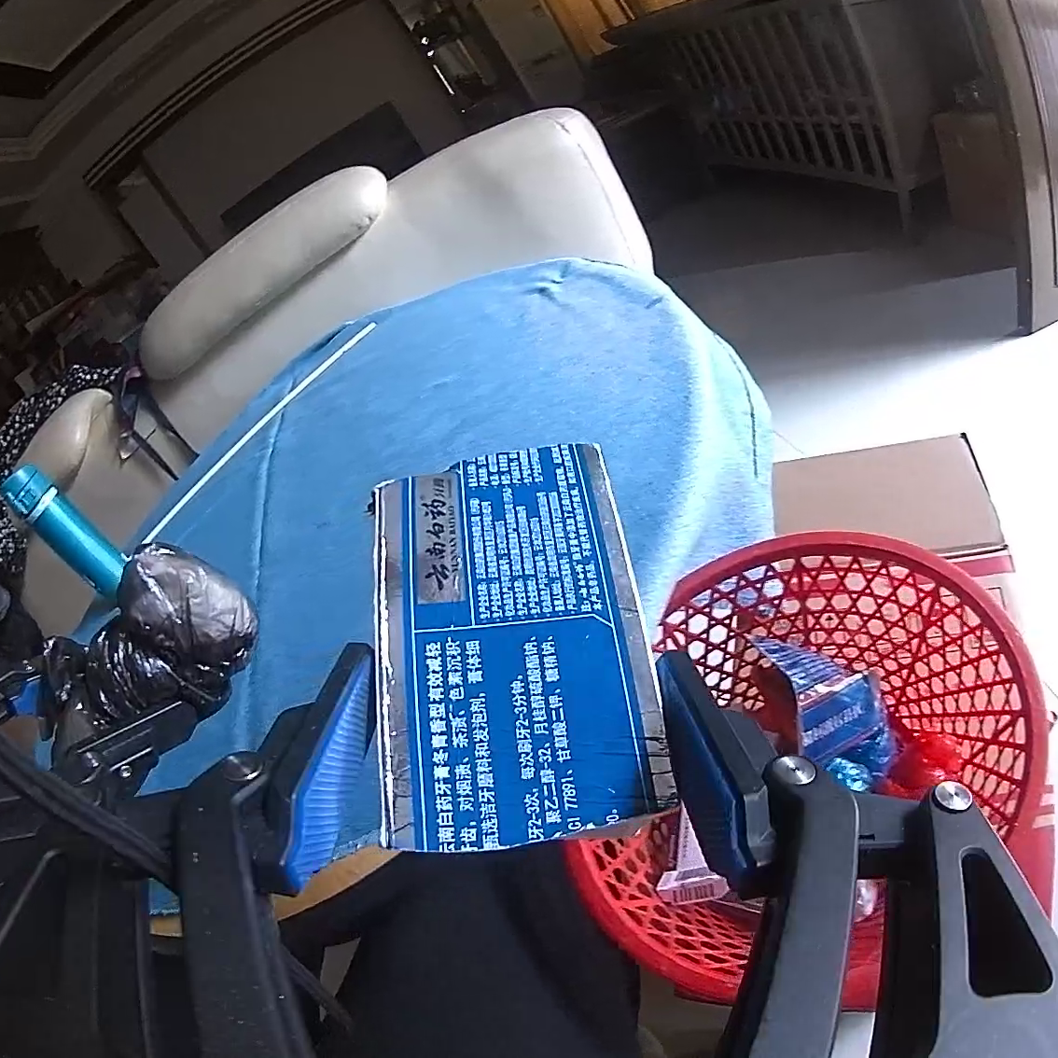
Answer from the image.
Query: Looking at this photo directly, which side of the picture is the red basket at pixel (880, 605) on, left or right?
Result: Right
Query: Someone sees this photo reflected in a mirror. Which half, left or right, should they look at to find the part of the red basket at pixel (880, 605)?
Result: Left
